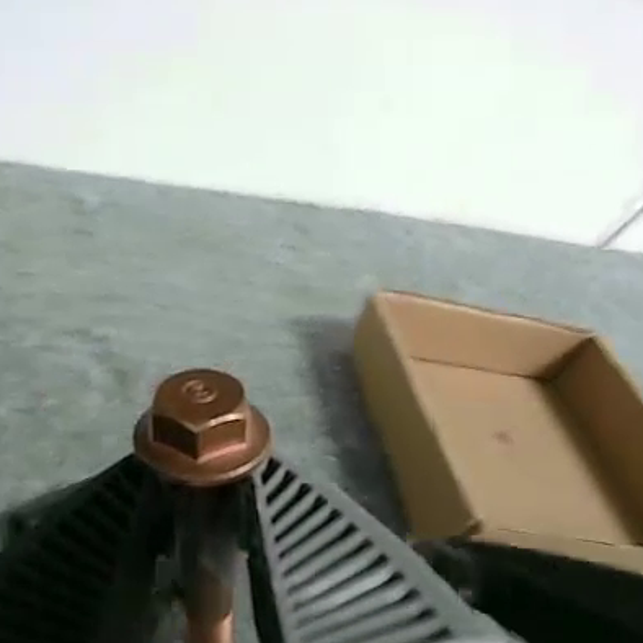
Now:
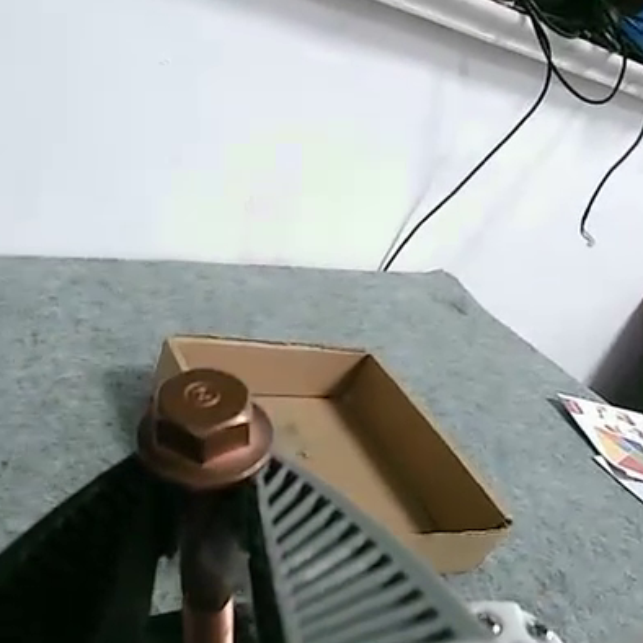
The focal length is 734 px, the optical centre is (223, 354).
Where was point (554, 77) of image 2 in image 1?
out of view
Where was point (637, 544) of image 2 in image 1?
out of view
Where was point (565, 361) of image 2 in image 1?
out of view
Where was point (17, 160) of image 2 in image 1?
[229, 90]
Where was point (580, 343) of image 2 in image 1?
out of view
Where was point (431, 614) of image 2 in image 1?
on the gripper
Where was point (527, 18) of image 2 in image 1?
out of view
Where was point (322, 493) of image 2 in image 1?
on the gripper
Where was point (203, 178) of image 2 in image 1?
[418, 123]
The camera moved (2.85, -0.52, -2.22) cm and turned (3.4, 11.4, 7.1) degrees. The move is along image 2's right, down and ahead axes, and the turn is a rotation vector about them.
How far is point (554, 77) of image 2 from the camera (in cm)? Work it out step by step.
In image 1: out of view, so can't triangulate
Depth ~ 69.8 cm
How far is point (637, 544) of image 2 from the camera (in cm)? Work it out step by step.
In image 1: out of view, so can't triangulate
Depth ~ 47.6 cm
